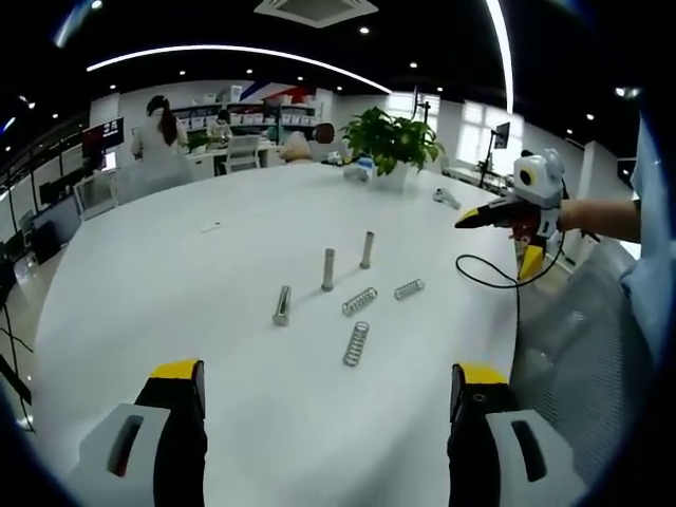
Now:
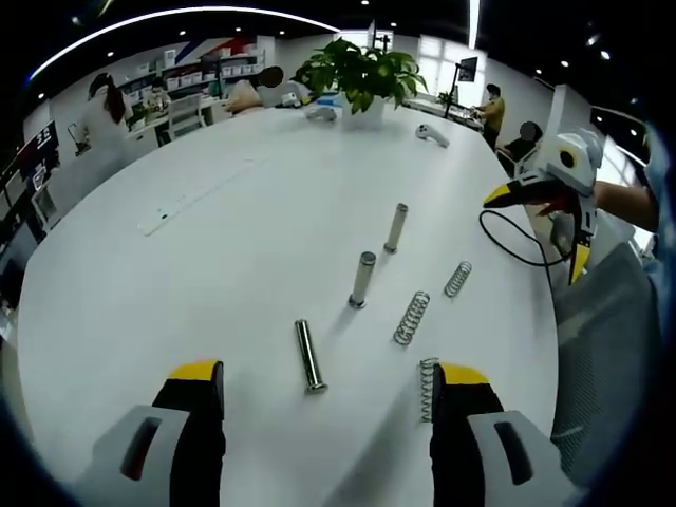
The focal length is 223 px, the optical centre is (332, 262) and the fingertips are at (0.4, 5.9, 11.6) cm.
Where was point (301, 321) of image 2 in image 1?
[286, 286]
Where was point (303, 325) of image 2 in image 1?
[287, 289]
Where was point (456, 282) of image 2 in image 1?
[406, 290]
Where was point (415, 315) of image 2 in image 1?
[361, 302]
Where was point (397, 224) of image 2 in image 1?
[367, 246]
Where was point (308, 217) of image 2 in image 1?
[317, 242]
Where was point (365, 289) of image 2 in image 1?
[330, 276]
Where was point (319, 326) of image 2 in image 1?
[296, 294]
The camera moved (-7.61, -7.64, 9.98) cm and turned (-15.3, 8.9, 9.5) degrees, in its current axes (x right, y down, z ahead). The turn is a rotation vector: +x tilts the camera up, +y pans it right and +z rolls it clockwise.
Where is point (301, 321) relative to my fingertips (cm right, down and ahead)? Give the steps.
In image 1: (286, 286)
Lens distortion: small
Without the rotation = (286, 286) rotated by (15.3, -8.9, -9.5) degrees = (248, 237)
Shift in y = 237 - 321 = -84 px
Pixels from centre = 237 - 262 = -25 px
Depth = (focal length * move down - pixels from centre * move ahead) / shift = (223 * (-7.64) - (-25) * 9.98) / (-84) = (-1703.72 - (-249.5)) / (-84) = -1454.22 / (-84) = 17.3 cm
Right of the camera = (x - centre x) * depth / focal length = (301 - 332) * 17.3 / 223 = -2.4 cm
Down from the camera = (y - centre y) * depth / focal length = (321 - 262) * 17.3 / 223 = 4.6 cm
Offset = (right, down, depth) - fingertips = (-2.4, 4.6, 17.3) - (0.4, 5.9, 11.6) = (-2.8, -1.3, 5.7) cm
Between the fingers? no
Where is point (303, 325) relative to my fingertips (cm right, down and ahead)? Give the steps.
In image 1: (287, 289)
Lens distortion: small
Without the rotation = (287, 289) rotated by (15.3, -8.9, -9.5) degrees = (250, 240)
Shift in y = 240 - 325 = -85 px
Pixels from centre = 240 - 262 = -22 px
Depth = (focal length * move down - pixels from centre * move ahead) / shift = (223 * (-7.64) - (-22) * 9.98) / (-85) = (-1703.72 - (-219.56)) / (-85) = -1484.16 / (-85) = 17.5 cm
Right of the camera: about -2.3 cm
Down from the camera: about 5.1 cm
Offset = (right, down, depth) - fingertips = (-2.3, 5.1, 17.5) - (0.4, 5.9, 11.6) = (-2.7, -0.8, 5.9) cm
Between the fingers? no
